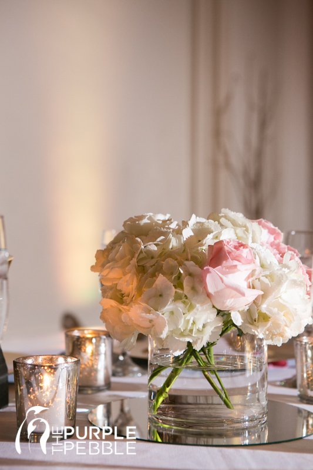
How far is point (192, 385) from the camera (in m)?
1.024
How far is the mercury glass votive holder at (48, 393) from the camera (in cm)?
98.3
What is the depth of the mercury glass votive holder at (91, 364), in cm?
120.8
